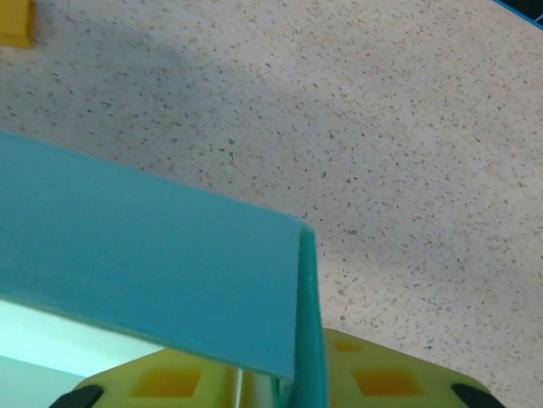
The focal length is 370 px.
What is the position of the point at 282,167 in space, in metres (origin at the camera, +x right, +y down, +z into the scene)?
(0.008, -0.026, 0.267)

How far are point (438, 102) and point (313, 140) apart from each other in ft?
0.431

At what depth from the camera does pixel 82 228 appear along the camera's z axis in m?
0.068

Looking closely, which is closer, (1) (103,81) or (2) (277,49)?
(1) (103,81)

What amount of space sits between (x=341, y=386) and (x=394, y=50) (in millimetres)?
321

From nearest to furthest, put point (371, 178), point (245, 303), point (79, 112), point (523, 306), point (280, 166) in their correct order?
1. point (245, 303)
2. point (79, 112)
3. point (280, 166)
4. point (371, 178)
5. point (523, 306)

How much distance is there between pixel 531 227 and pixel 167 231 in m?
0.361

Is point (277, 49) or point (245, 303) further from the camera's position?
point (277, 49)

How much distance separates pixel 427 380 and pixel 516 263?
0.312 m

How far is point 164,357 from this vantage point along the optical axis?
2.90 inches

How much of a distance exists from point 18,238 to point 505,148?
15.06 inches

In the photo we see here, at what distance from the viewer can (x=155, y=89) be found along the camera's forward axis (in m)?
0.250

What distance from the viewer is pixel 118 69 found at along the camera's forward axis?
24.5cm

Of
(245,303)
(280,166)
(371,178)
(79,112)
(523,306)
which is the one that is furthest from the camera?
(523,306)

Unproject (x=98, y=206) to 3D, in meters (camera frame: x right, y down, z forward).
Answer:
(-0.034, 0.000, 0.073)

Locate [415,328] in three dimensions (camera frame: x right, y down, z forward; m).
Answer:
(0.107, 0.092, 0.273)

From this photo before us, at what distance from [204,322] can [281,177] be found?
0.209 meters

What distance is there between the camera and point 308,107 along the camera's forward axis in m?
0.284

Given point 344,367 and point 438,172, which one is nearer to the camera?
point 344,367

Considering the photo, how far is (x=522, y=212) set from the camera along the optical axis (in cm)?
33.0

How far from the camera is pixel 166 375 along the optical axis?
0.233 feet

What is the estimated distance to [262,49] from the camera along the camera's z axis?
0.282m

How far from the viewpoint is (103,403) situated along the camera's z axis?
2.31 inches
